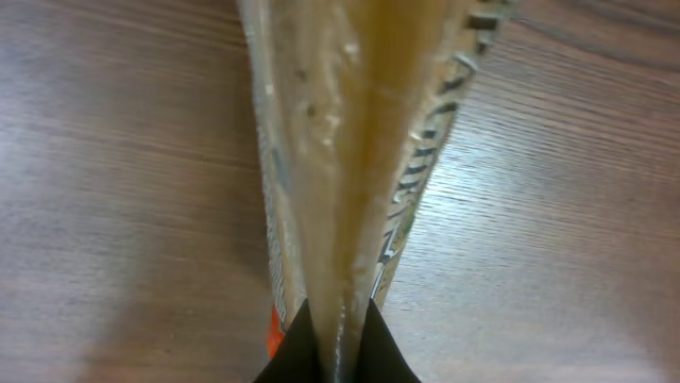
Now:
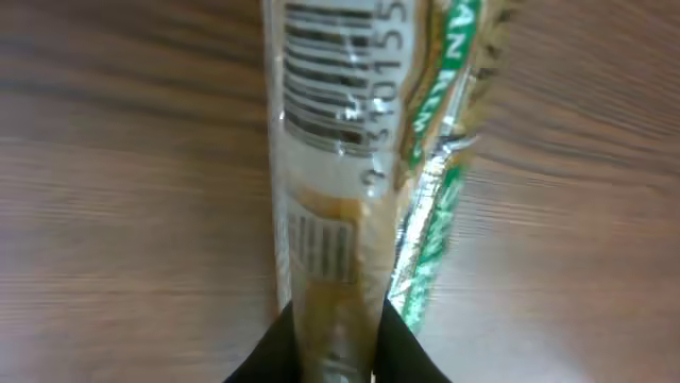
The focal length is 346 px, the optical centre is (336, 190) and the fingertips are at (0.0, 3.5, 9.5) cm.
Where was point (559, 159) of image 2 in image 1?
[615, 27]
